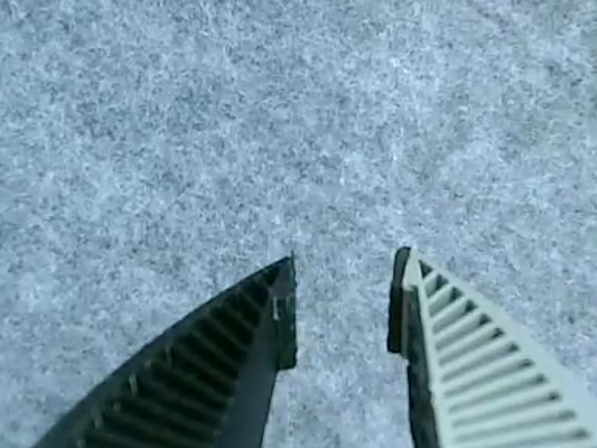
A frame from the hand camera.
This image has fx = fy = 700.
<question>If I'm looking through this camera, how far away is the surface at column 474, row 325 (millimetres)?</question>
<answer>approx. 105 mm</answer>
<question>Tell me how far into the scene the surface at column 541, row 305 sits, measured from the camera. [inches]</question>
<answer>approx. 6.5 in</answer>
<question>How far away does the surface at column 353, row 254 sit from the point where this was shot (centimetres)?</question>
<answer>approx. 16.7 cm</answer>
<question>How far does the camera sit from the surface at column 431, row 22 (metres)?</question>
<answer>approx. 0.163 m</answer>
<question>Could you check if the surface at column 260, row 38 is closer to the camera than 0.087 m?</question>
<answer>no</answer>
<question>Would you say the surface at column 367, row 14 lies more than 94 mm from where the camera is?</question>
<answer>yes</answer>
